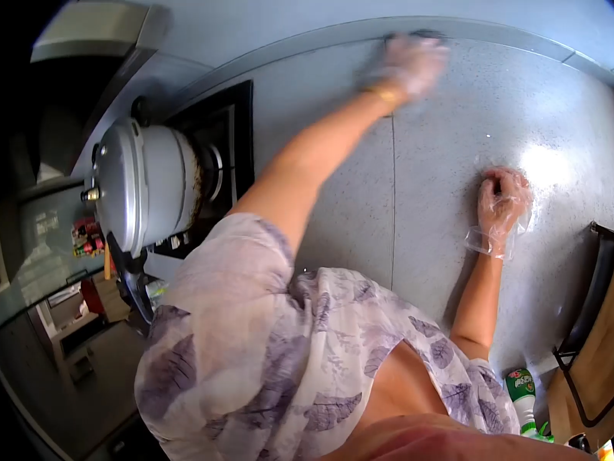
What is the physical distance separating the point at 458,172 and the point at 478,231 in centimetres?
9.9

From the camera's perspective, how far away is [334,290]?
0.784ft

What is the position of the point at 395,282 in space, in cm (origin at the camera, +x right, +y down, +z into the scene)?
(15.9, 9.4, 40.0)

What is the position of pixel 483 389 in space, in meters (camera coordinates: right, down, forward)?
(0.201, 0.185, 0.172)

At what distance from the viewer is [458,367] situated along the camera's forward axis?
7.42 inches

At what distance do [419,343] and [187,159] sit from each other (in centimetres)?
44.9

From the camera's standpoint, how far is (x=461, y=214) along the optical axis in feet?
1.061

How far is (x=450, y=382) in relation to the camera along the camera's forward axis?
178mm

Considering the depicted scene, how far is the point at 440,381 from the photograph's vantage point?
17.0 cm

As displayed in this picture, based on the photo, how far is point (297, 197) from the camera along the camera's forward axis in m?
0.275

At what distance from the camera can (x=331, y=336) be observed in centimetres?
17.4

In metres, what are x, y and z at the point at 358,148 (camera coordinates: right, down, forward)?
(0.084, -0.139, 0.376)

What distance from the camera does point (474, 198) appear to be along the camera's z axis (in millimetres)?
306

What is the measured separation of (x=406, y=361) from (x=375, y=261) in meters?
0.219

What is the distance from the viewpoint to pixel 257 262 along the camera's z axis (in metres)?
0.163

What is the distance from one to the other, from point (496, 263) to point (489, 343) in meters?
0.150

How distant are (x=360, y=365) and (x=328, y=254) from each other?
29.6 centimetres
